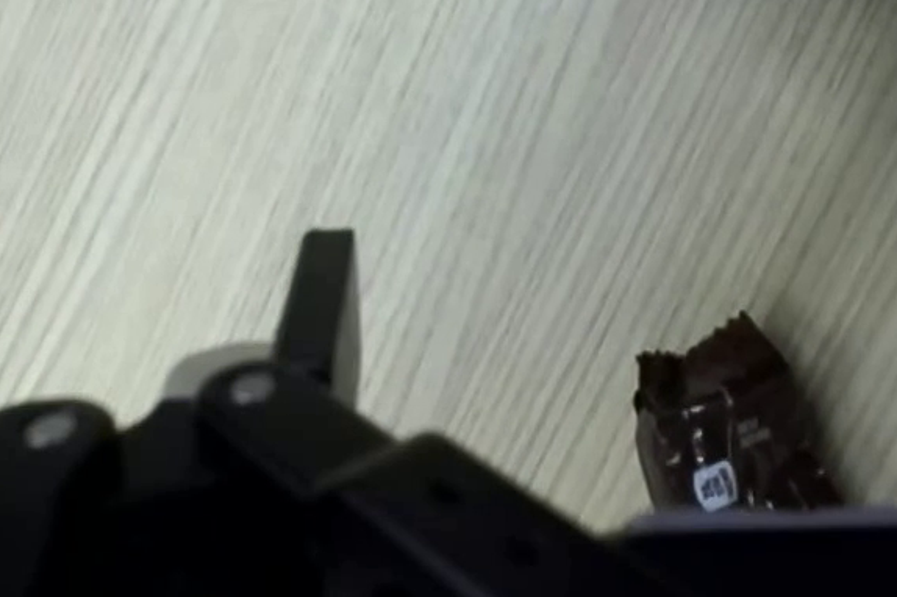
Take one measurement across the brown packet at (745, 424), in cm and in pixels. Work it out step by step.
Actual size ≈ 3.4 cm
Opposite edges: (640, 463), (810, 401)
Apparent size = √((810 − 640)² + (463 − 401)²) = 181 px
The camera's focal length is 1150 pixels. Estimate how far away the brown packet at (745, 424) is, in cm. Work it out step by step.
Distance = focal length × actual size ÷ apparent size = 1150 × 3.4 ÷ 181 = 21.6 cm
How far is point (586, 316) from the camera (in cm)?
23.7
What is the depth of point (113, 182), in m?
0.280
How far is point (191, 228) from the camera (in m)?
0.271
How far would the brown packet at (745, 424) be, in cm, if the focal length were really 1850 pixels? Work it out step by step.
Distance = focal length × actual size ÷ apparent size = 1850 × 3.4 ÷ 181 = 34.8 cm
